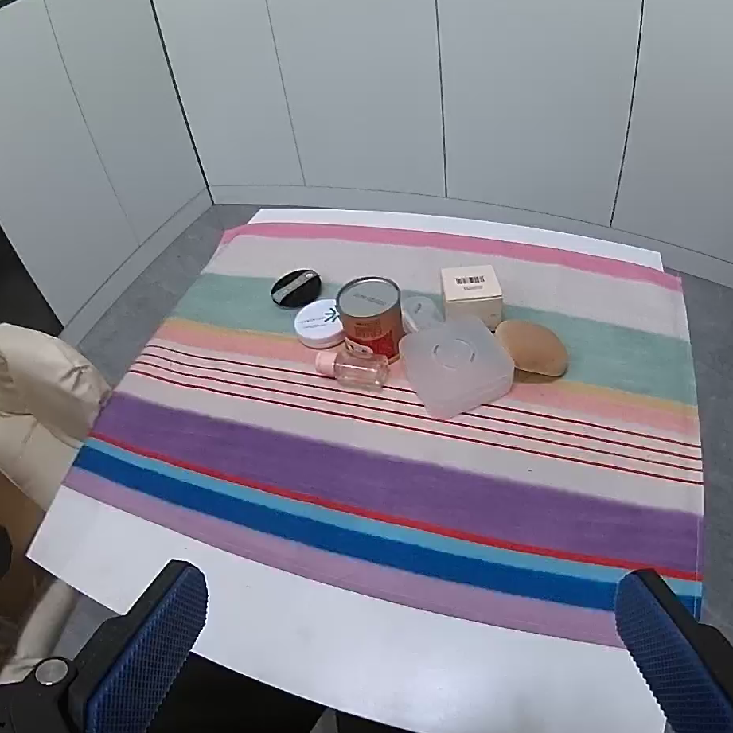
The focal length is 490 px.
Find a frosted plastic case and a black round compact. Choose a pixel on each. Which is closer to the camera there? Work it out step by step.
Frosted plastic case: at (460, 369), depth ≈ 39.8 cm
Black round compact: at (301, 286), depth ≈ 49.6 cm
Depths: 39.8 < 49.6
Closer to the camera: frosted plastic case
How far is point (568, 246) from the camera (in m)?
0.53
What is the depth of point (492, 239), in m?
0.54
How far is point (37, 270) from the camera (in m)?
1.00
